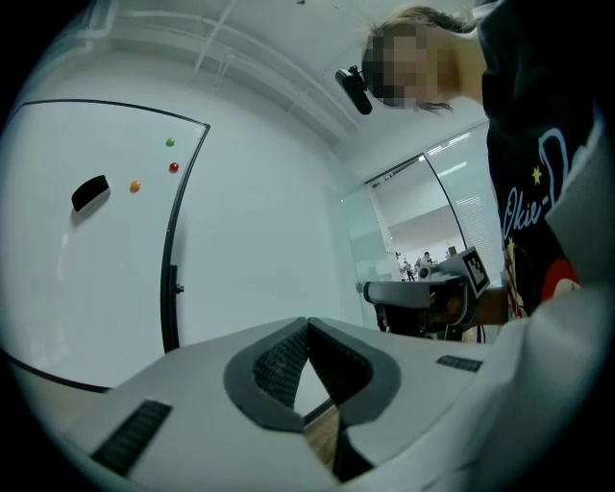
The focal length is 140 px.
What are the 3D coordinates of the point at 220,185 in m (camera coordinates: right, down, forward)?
(-0.523, -0.363, 0.771)

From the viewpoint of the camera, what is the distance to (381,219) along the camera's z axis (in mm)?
2511

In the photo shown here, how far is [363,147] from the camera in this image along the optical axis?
70.77 inches

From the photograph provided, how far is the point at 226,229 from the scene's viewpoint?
29.00 inches

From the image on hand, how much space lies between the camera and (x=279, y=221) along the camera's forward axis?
100.8cm

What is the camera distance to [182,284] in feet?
1.68

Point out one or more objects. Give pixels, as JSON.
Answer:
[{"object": "whiteboard", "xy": [86, 269]}]

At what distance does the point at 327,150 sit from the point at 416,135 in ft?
4.26

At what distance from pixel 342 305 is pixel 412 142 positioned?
2046 millimetres

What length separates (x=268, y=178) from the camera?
3.469ft

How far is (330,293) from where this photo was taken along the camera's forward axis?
1140 millimetres

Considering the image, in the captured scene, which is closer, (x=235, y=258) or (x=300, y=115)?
(x=235, y=258)

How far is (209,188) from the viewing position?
0.71 m

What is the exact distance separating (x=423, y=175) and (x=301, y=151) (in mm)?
2705

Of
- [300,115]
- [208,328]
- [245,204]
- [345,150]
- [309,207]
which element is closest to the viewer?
[208,328]

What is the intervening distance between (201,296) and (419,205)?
364.4cm

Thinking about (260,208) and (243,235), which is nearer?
(243,235)

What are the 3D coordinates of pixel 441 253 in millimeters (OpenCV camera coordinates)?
(3685, 215, 3111)
